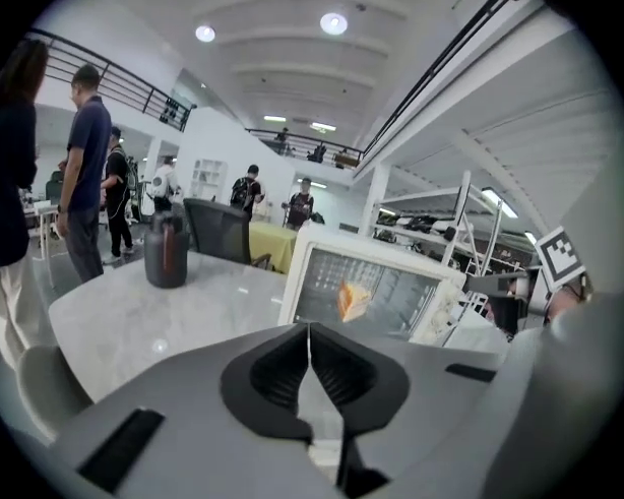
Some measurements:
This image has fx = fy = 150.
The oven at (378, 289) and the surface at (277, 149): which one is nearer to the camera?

It looks like the oven at (378, 289) is nearer.

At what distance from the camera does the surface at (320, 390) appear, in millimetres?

It's roughly 230 millimetres from the lens.

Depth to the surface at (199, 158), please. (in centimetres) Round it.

Close to 322 centimetres.

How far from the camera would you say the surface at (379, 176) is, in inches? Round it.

106 inches or so.

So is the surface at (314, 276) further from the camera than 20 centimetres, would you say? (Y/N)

Y

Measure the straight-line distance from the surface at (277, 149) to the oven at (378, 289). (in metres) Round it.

It comes to 5.77 metres.

